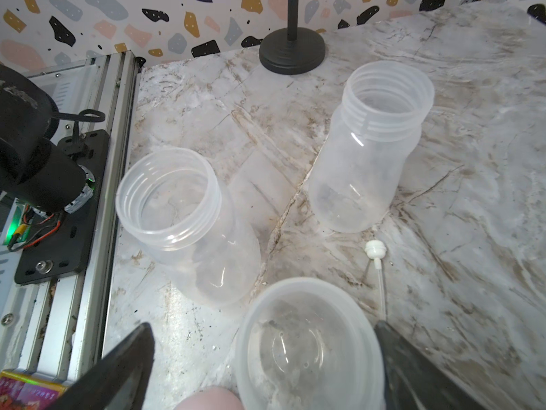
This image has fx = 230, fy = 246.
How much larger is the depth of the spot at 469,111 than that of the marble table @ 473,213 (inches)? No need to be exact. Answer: 3 in
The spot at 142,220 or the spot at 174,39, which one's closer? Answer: the spot at 142,220
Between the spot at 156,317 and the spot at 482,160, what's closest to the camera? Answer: the spot at 156,317
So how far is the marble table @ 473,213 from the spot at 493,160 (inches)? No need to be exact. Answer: 3 in
